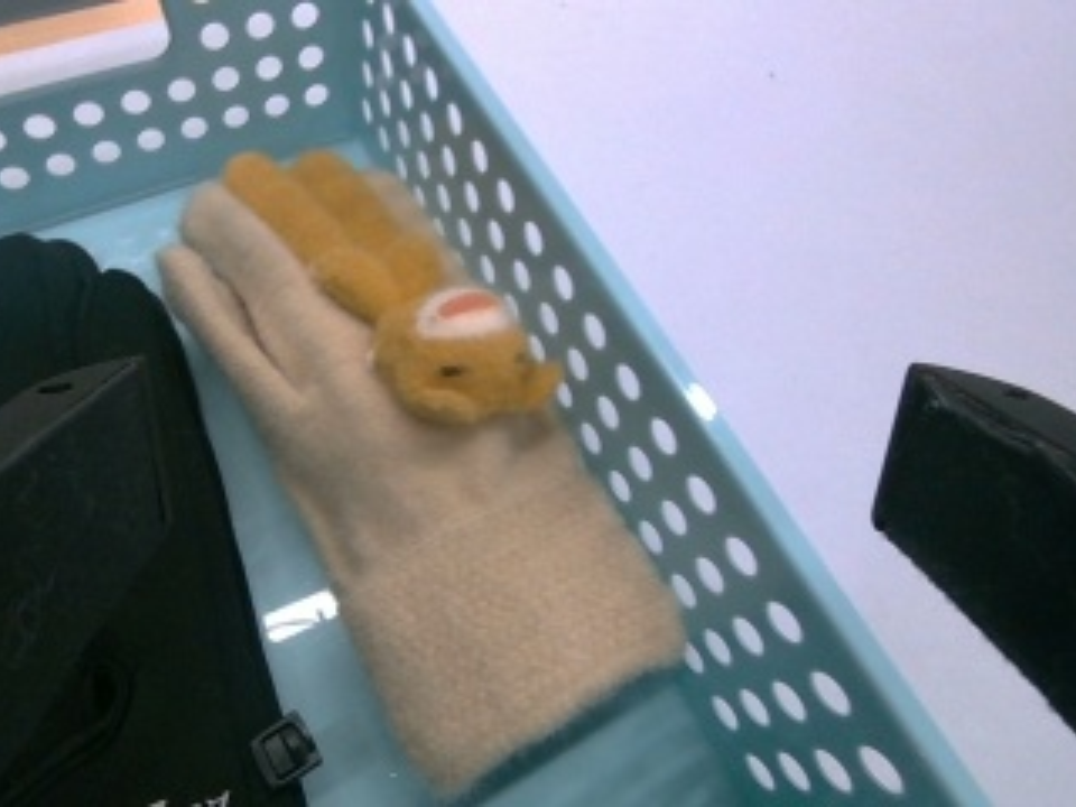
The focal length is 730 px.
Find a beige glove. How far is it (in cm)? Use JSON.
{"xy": [506, 603], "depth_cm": 16.9}
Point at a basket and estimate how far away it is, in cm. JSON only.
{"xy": [788, 724], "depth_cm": 15.9}
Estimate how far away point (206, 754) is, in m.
0.17
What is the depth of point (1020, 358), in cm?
27.2
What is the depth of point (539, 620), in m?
0.17
